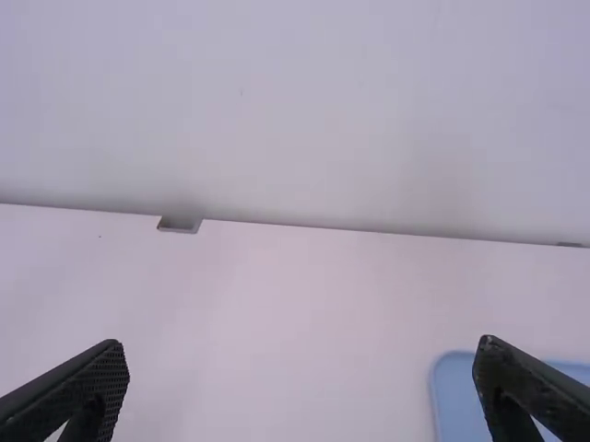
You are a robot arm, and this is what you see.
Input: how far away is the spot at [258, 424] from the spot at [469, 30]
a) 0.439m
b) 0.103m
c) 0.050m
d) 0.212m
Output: a
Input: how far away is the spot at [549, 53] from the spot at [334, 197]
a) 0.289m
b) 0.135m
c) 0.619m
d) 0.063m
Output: a
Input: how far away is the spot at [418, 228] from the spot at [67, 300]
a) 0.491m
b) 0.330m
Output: a
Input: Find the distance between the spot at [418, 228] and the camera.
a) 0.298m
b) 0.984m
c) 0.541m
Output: c
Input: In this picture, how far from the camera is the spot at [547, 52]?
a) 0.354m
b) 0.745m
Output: a
